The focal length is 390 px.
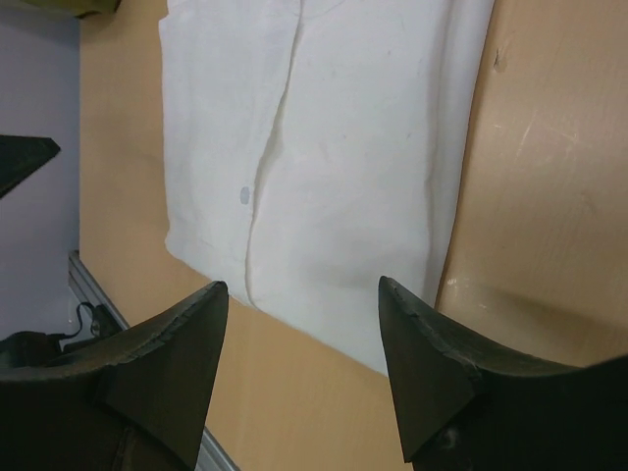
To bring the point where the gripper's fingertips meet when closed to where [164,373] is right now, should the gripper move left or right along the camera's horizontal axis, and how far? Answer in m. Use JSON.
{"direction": "left", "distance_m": 0.029}

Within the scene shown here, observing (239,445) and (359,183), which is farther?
(239,445)

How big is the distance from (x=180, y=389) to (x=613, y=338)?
0.14m

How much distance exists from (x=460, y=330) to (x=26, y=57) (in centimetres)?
73.6

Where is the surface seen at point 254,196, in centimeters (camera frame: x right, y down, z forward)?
(-4.1, -2.8, 25.8)

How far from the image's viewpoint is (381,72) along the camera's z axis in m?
0.18

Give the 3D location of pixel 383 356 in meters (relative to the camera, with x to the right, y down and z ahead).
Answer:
(0.034, 0.060, 0.196)

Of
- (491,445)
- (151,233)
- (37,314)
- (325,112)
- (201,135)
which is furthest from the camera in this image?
(37,314)

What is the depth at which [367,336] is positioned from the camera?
0.663 ft

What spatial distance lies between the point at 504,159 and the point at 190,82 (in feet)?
0.86

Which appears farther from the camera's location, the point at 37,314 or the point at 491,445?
the point at 37,314

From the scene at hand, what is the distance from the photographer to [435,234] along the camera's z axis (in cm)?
17.1

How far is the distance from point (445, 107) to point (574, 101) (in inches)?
1.78

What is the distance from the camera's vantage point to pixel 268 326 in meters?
0.29

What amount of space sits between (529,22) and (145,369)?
0.17 m

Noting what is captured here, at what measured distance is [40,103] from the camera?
23.82 inches

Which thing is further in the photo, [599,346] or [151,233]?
[151,233]

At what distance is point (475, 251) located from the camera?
0.550 feet

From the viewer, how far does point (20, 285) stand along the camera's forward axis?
682 millimetres

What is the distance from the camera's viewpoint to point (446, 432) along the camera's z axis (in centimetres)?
7.3

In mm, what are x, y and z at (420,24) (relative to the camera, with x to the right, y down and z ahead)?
(45, -92, 165)

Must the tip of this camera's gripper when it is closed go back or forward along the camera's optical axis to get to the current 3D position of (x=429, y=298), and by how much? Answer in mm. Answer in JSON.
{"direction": "forward", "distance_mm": 30}

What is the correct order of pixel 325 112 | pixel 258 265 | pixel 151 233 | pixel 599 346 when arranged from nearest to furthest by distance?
pixel 599 346
pixel 325 112
pixel 258 265
pixel 151 233

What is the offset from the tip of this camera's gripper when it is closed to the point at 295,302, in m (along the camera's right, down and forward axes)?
(-0.007, 0.020, 0.090)

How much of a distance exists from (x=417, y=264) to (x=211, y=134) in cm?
19.8

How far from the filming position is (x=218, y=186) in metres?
0.29

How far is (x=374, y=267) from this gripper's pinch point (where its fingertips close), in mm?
57
